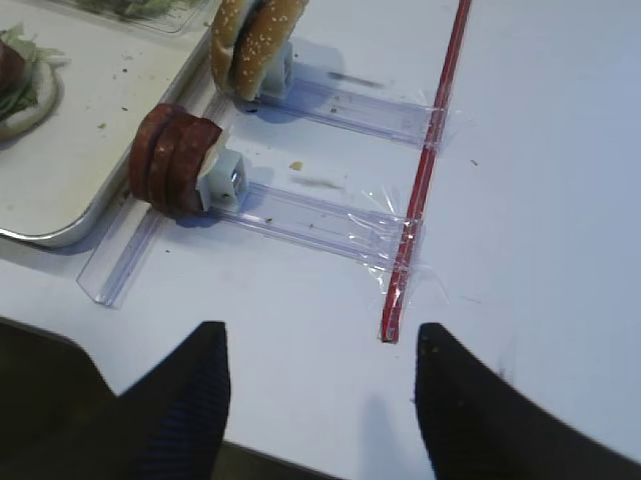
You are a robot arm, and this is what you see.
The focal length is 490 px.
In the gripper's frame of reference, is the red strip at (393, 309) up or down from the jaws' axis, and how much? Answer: 9.1 cm down.
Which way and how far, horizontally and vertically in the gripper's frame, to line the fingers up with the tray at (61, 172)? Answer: 17.8 cm left and 2.3 cm down.
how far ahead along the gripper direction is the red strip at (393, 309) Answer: 15.6 cm.
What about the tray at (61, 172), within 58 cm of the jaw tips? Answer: Yep.
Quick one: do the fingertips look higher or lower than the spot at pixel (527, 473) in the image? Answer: Higher.
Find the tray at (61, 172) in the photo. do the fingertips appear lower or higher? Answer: Lower.
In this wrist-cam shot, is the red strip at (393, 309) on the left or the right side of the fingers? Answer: Right.
